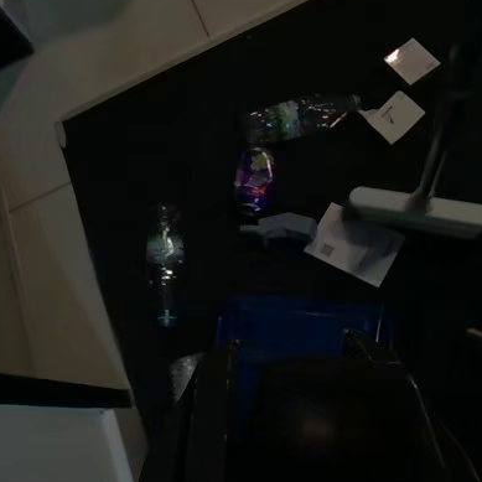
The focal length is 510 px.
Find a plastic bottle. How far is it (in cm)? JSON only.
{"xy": [289, 119], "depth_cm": 76.0}
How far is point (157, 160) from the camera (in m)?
0.842
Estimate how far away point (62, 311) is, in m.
0.815
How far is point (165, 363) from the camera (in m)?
0.740
